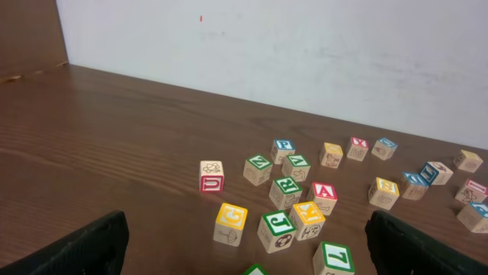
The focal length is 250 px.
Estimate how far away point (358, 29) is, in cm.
51.3
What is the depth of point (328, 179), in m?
0.399
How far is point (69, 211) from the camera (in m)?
0.276
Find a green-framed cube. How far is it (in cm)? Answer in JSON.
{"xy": [258, 165], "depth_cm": 35.1}
